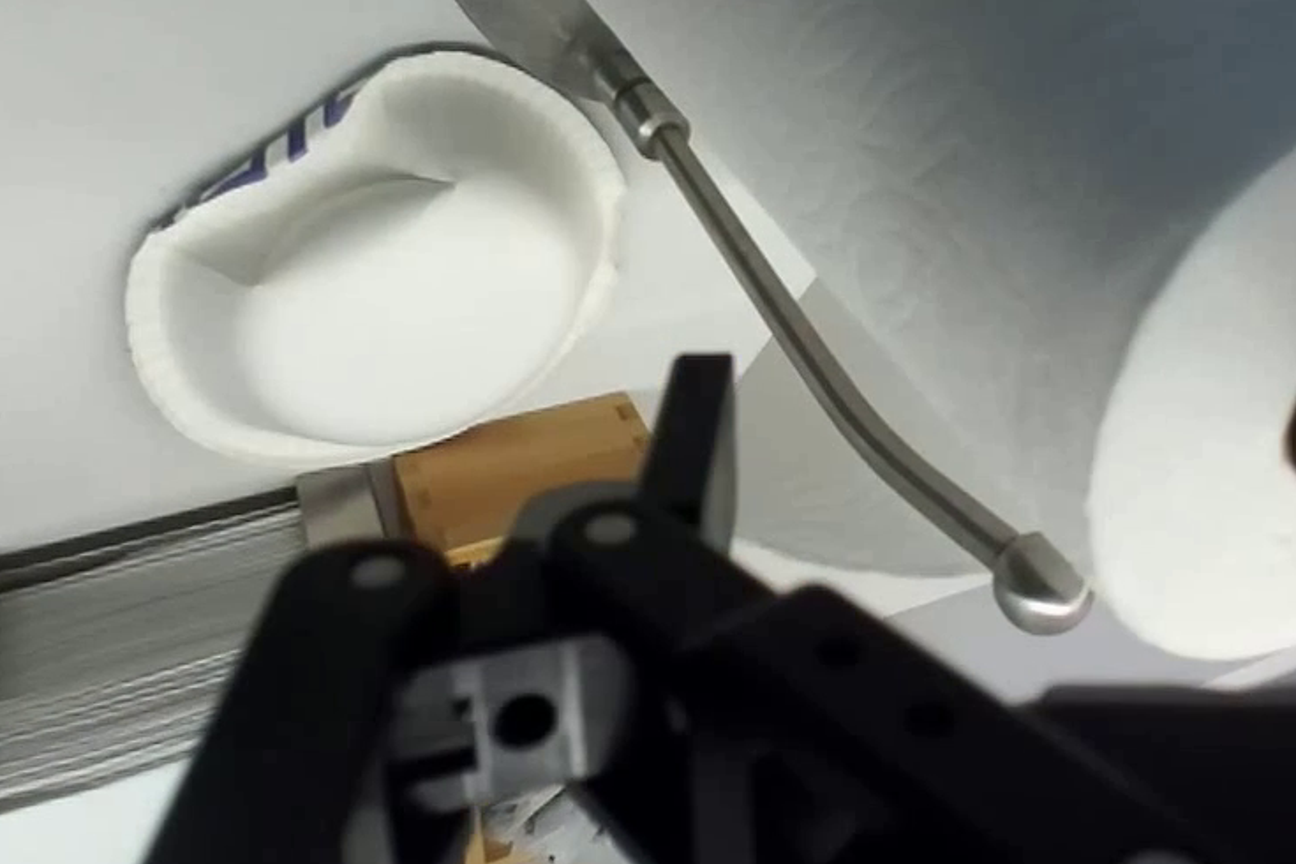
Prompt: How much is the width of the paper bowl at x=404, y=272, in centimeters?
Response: 11.1 centimeters

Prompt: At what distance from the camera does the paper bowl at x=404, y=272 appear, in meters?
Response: 0.388 meters

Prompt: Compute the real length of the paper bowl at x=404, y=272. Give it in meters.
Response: 0.158 meters

